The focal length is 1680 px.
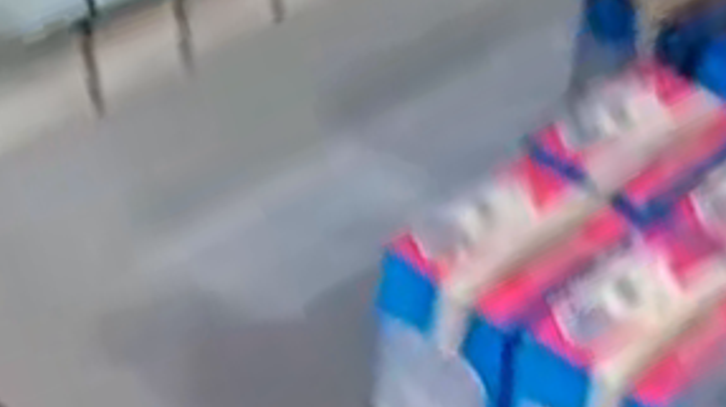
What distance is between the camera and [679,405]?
351mm

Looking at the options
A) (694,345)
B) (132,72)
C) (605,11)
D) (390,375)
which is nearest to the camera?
(694,345)

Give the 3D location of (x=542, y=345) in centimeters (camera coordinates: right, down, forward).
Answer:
(3.8, 3.0, 35.0)

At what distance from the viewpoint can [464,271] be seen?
14.36 inches

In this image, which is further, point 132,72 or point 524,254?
point 132,72

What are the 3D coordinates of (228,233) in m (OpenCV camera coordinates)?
(-0.042, 0.010, 0.530)

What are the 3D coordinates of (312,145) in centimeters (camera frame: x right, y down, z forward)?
(-1.7, -2.0, 58.1)

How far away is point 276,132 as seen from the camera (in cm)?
59.1

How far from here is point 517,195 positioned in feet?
1.27

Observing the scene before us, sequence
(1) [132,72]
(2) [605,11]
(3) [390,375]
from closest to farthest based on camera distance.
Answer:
(3) [390,375] < (2) [605,11] < (1) [132,72]

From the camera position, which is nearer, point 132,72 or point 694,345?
point 694,345

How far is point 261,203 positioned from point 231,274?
0.126 feet

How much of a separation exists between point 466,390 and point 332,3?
360 millimetres

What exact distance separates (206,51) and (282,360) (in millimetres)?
211

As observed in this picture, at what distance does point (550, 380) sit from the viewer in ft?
1.16

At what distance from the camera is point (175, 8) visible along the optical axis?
65.7 centimetres

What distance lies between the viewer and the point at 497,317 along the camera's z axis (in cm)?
35.9

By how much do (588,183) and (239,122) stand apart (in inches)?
8.99

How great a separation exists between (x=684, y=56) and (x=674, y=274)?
0.11 m

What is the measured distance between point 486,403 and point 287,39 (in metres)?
0.34

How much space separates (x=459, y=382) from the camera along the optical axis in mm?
377

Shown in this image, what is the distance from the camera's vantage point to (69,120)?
0.64 metres

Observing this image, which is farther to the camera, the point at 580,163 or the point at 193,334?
the point at 193,334
